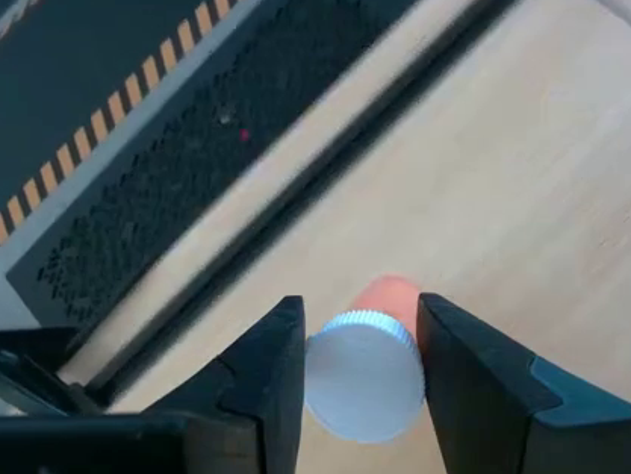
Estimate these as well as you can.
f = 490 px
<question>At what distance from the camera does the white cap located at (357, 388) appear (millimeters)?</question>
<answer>About 102 millimeters.</answer>
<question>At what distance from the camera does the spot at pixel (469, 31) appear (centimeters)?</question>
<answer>About 20.1 centimeters.</answer>
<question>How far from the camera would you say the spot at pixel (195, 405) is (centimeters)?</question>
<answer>Around 6.1 centimeters.</answer>
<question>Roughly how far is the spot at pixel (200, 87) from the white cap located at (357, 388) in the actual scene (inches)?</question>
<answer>Looks like 21.5 inches.</answer>
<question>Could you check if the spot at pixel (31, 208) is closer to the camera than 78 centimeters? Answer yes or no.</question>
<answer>no</answer>
